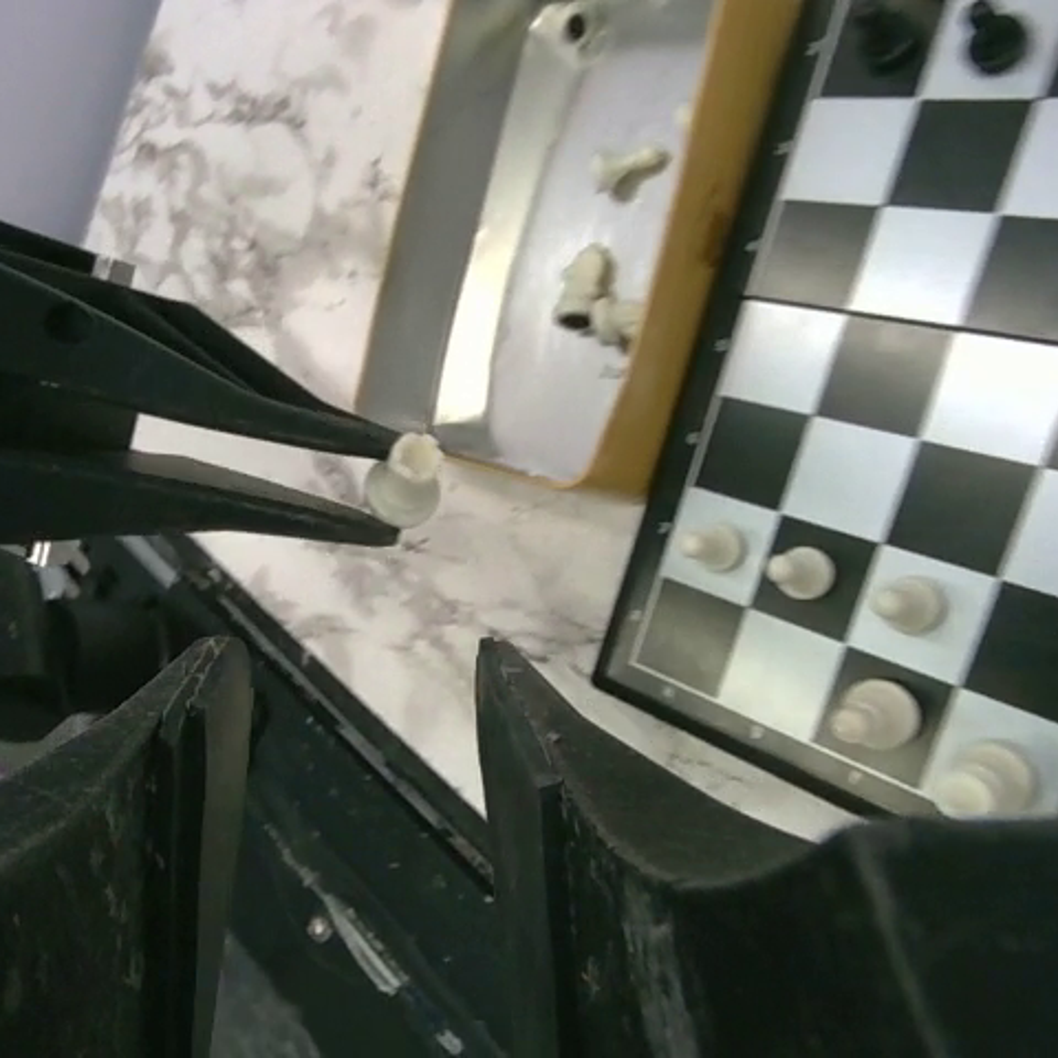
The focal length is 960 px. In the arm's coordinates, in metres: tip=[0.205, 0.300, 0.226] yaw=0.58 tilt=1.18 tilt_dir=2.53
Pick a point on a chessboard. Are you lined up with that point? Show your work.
Chessboard: at (968, 605)
Spot straight below the gripper: (807, 669)
Error right in the picture ≈ 0.045 m
Error up in the picture ≈ 0.017 m
Picture right, in the arm's axes = (cos(yaw), sin(yaw)) = (cos(0.58), sin(0.58)) = (0.836, 0.548)
Picture up, in the arm's axes = (-sin(yaw), cos(yaw)) = (-0.548, 0.836)
Move = error right × picture right + error up × picture up = 0.045 × (0.836, 0.548) + 0.017 × (-0.548, 0.836) = (0.028, 0.039) m
New position = tip + move = (0.205, 0.300) + (0.028, 0.039) = (0.233, 0.339) m
Distance to move = √(0.028² + 0.039²) = 0.048 m
Lined up (within 0.02 m)? 0.048 ≥ 0.02, so no
